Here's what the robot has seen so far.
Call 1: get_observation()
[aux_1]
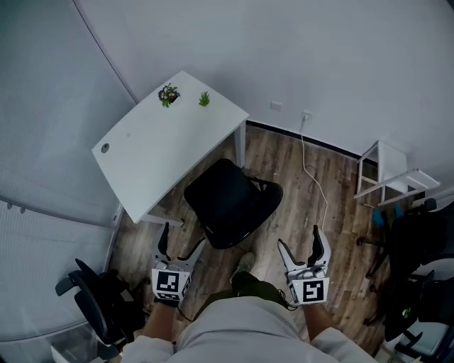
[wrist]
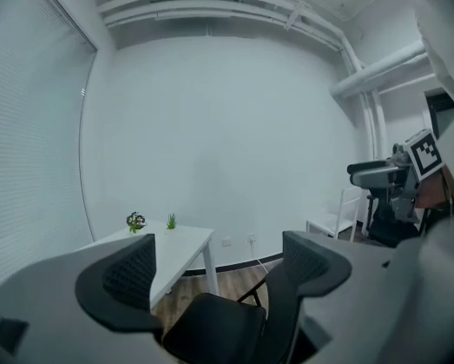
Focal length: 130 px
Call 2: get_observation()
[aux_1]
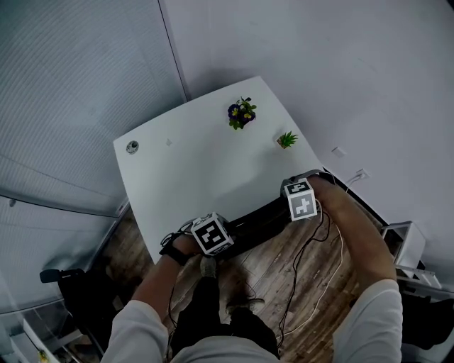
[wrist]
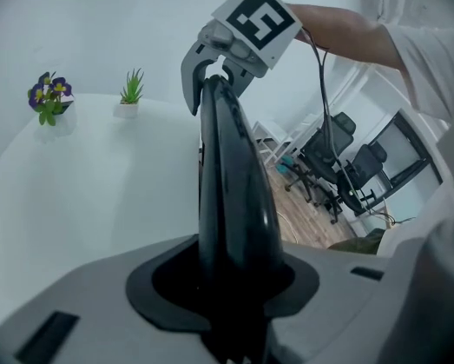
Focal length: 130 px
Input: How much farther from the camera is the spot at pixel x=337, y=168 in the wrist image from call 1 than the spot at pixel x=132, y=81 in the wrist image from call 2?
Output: 1.20m
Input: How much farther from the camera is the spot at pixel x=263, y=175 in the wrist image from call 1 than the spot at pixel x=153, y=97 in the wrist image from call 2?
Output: 0.61m
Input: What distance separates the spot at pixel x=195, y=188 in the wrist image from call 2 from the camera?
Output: About 0.25m
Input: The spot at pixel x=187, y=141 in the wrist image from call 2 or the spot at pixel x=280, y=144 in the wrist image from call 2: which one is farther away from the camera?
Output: The spot at pixel x=280, y=144 in the wrist image from call 2
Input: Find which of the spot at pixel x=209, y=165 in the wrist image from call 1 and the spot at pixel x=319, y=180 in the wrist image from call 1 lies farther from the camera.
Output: The spot at pixel x=319, y=180 in the wrist image from call 1
